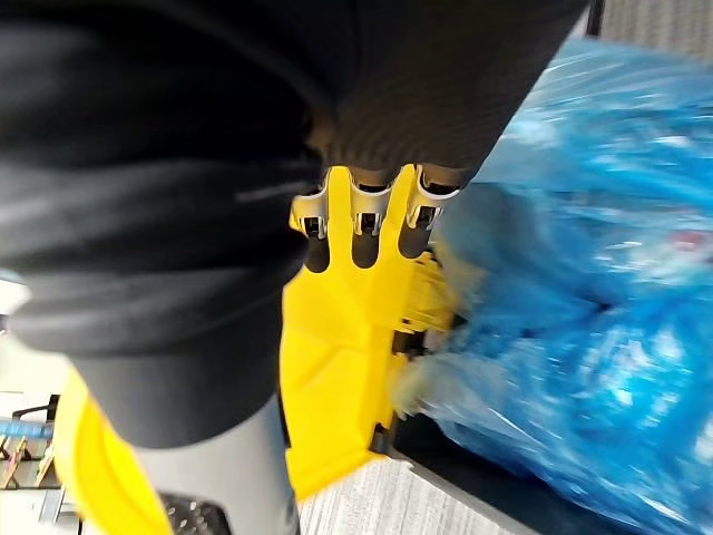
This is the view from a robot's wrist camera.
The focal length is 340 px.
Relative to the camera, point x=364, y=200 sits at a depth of 5.7 inches.
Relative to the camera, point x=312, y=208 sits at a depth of 6.3 inches.
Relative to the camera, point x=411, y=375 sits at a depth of 14.1 inches.
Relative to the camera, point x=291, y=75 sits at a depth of 1.8 inches.
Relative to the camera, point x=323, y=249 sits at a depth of 6.8 inches.
